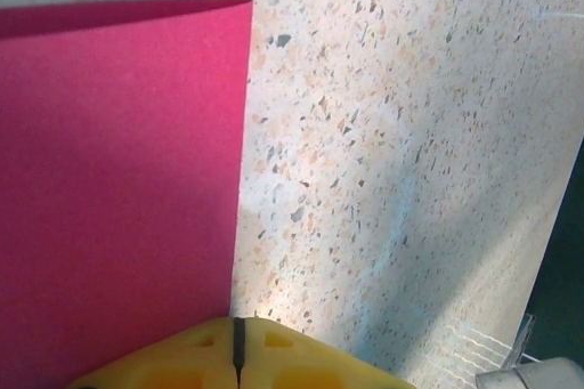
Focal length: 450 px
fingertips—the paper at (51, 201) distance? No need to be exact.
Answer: about 6 cm
